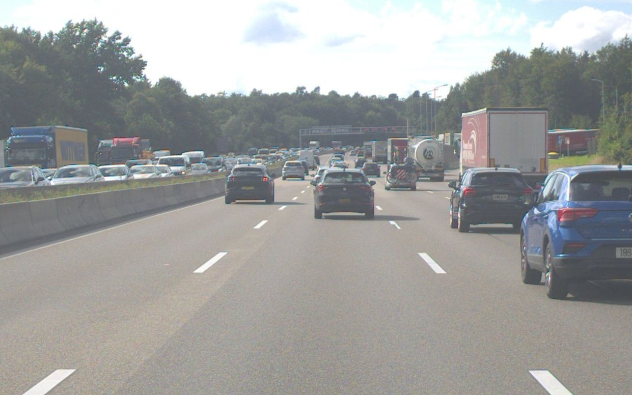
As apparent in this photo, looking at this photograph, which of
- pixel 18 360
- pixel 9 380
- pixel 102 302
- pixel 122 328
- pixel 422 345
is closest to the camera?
pixel 9 380

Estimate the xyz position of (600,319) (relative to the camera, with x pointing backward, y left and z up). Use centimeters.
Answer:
(-1745, -286, -122)

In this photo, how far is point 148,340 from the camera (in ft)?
50.4

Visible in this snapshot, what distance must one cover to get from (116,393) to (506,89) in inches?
2372

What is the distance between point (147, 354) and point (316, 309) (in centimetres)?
470

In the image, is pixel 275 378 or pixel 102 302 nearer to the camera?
pixel 275 378

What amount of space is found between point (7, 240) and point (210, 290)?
36.6ft

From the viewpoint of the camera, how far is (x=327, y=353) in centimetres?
1431

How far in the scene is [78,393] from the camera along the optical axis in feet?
38.7

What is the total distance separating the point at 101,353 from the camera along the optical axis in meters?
14.4

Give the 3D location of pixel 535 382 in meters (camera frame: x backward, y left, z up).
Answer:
(-12.51, -1.58, -1.32)

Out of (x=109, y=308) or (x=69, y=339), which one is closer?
(x=69, y=339)

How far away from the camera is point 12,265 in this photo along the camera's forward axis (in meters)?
26.2

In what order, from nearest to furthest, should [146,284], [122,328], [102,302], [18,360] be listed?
[18,360], [122,328], [102,302], [146,284]

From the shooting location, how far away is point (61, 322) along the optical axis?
17.2 m

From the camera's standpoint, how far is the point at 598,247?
59.7ft

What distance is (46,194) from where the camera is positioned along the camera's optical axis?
40571 mm

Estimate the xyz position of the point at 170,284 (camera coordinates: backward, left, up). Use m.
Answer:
(-22.62, 1.88, -1.12)

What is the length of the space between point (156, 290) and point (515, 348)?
7703 millimetres

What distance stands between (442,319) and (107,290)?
5488 mm

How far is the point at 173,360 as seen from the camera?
13.9 meters

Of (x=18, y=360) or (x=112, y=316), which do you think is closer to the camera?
(x=18, y=360)

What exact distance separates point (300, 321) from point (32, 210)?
18.8 metres
